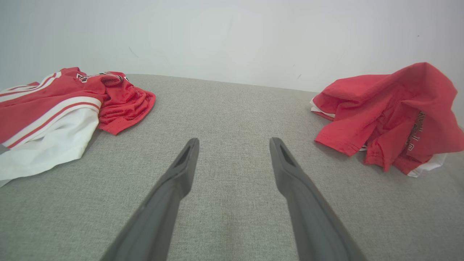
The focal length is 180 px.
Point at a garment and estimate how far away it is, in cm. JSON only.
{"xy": [391, 116], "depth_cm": 24.7}
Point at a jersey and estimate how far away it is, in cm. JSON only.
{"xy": [61, 105], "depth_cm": 23.0}
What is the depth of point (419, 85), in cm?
21.1
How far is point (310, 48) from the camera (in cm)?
60.7
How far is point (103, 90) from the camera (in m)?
0.270
